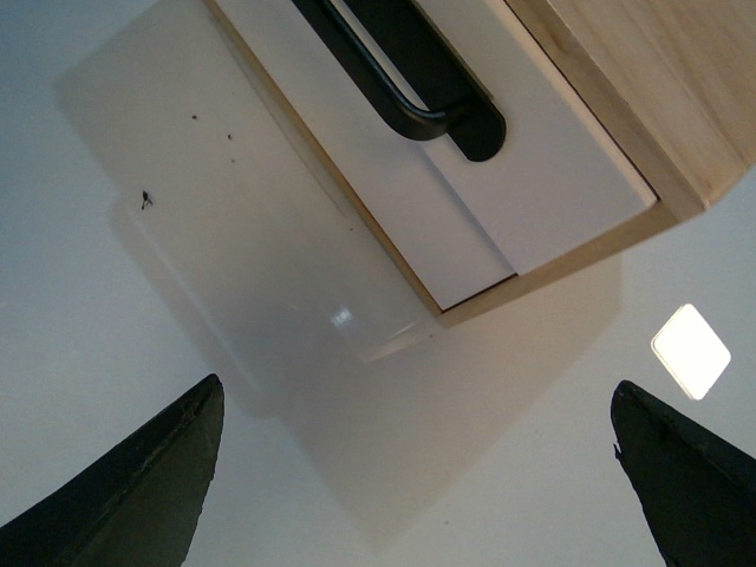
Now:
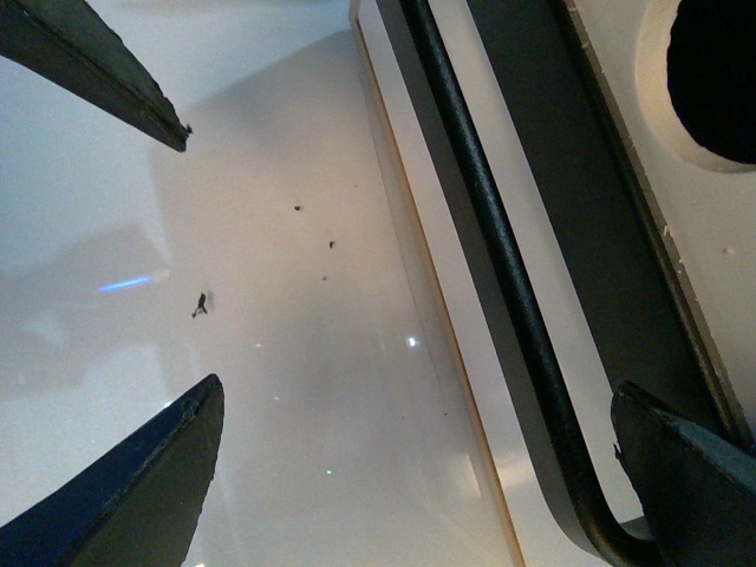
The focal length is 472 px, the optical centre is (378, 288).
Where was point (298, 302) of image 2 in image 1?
[219, 182]
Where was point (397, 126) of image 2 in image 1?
[248, 38]
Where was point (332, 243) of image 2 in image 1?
[230, 137]
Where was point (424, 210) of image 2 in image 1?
[288, 89]
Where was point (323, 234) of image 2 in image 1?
[220, 133]
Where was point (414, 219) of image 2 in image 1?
[283, 106]
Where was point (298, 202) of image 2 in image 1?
[193, 113]
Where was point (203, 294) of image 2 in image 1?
[144, 191]
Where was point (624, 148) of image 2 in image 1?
out of view
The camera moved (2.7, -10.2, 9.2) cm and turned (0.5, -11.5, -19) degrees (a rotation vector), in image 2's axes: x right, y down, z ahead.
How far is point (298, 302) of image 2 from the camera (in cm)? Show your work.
Match in image 1: (219, 182)
Lens distortion: small
Without the rotation = (219, 182) rotated by (-0.5, 11.5, 19) degrees = (358, 161)
Shift in y = 161 − 302 = -141 px
Pixels from centre = 161 − 288 = -127 px
Depth = (focal length × move down − pixels from centre × move ahead) / shift = (472 × (-10.2) − (-127) × 9.2) / (-141) = (-4814.4 − (-1168.4)) / (-141) = -3646 / (-141) = 25.9 cm
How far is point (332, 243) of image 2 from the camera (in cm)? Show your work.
Match in image 1: (230, 137)
Lens distortion: small
Without the rotation = (230, 137) rotated by (-0.5, 11.5, 19) degrees = (382, 123)
Shift in y = 123 − 243 = -120 px
Pixels from centre = 123 − 288 = -165 px
Depth = (focal length × move down − pixels from centre × move ahead) / shift = (472 × (-10.2) − (-165) × 9.2) / (-120) = (-4814.4 − (-1518)) / (-120) = -3296.4 / (-120) = 27.5 cm
